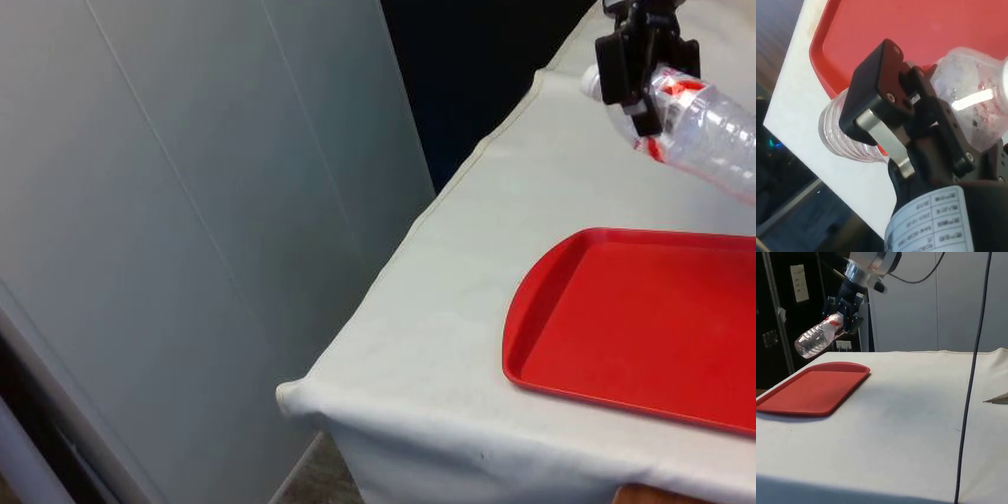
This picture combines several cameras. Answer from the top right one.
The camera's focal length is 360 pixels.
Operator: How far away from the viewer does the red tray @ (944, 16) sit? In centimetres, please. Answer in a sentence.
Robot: The depth is 41.0 cm.
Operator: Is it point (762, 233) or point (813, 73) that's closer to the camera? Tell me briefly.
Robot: point (813, 73)
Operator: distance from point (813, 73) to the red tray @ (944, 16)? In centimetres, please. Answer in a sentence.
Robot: My estimate is 24.6 cm.
